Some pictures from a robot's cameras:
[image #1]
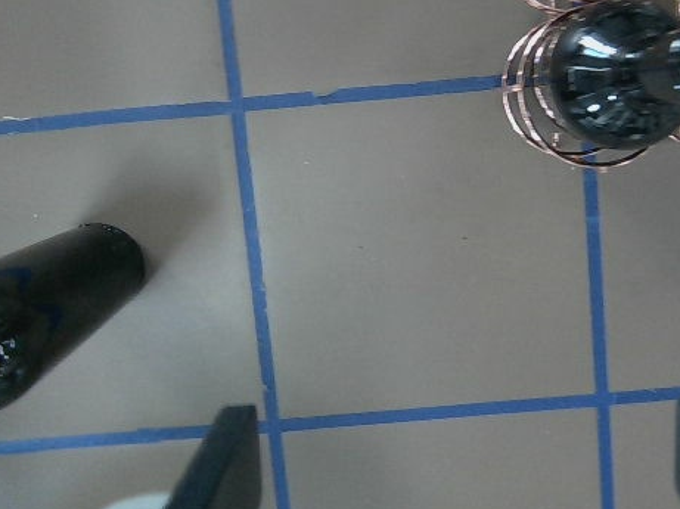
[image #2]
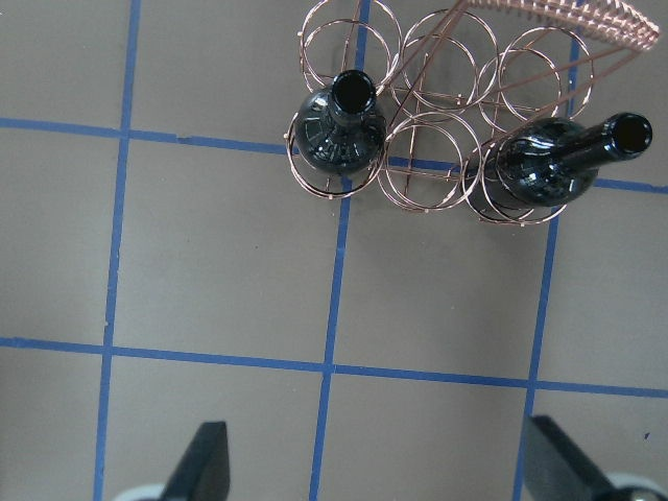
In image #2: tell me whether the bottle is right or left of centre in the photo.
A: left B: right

B

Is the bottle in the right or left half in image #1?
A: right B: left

B

